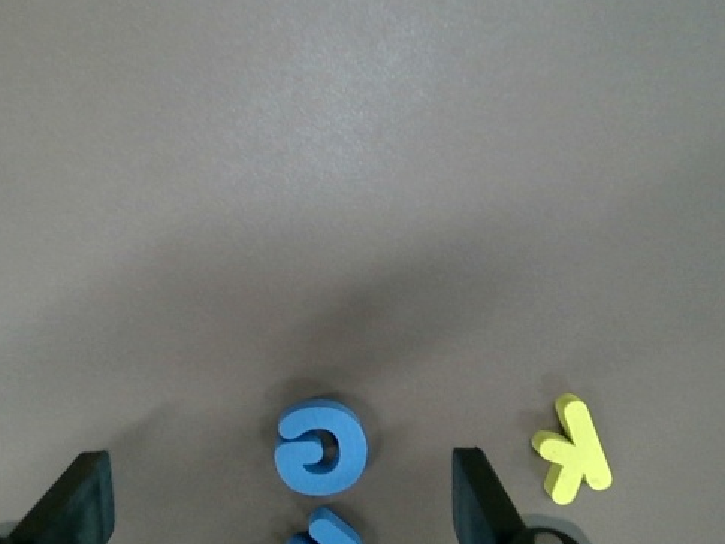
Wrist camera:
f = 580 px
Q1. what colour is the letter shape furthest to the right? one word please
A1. yellow

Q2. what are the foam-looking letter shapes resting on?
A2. a plain grey surface

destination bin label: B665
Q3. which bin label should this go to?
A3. it should go to the bin labelled B665.

Q4. The round blue letter at [322, 446]: left or right of the hand? Use a full sentence.
A4. Compared with the jaws, the round blue letter at [322, 446] is off to the right.

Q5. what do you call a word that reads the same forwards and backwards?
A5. it's called a palindrome.

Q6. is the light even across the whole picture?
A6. no, there's a brighter patch near the top and soft shadows lower down.

Q7. Would a 2 in advance of the TCP along its approach vector fall short of the round blue letter at [322, 446]? (yes/no)
A7. no

